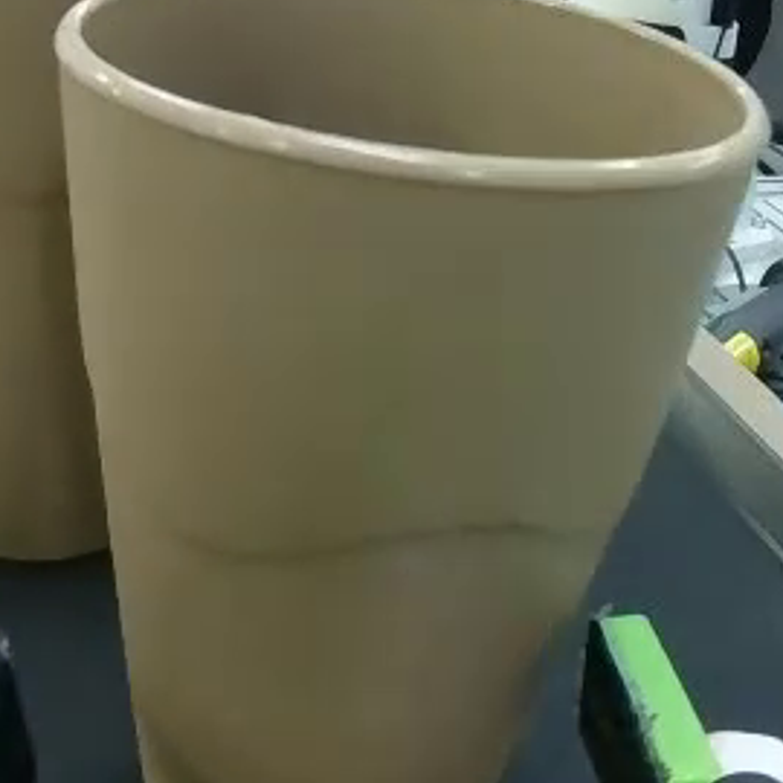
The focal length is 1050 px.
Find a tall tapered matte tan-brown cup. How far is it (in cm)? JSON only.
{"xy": [404, 224], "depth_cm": 9.1}
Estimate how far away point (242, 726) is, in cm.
13.8
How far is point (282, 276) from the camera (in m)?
0.096
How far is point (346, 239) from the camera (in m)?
0.092
